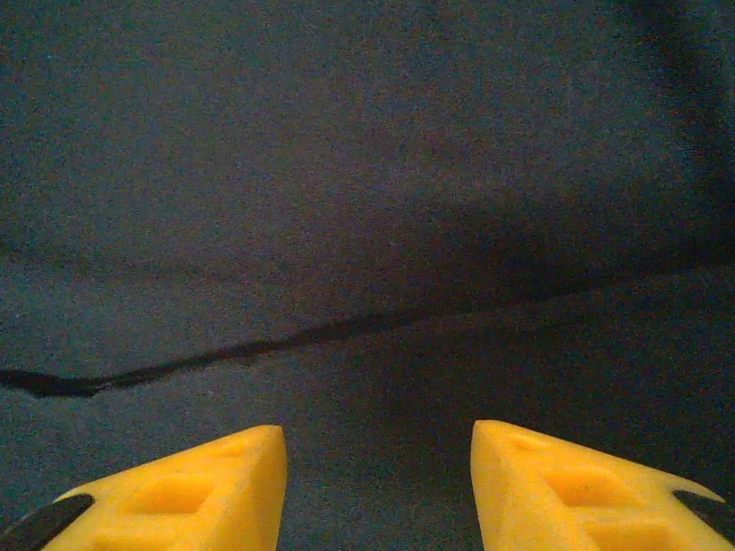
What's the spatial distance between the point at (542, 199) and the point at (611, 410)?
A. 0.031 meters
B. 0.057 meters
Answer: B
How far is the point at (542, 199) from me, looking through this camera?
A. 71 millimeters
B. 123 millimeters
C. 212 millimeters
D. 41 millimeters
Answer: B
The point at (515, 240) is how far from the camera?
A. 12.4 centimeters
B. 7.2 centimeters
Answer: A
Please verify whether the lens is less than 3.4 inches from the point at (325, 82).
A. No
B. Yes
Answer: A
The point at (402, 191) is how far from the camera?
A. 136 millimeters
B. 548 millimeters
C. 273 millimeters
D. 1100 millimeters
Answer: A
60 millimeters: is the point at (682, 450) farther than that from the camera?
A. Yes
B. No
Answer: A
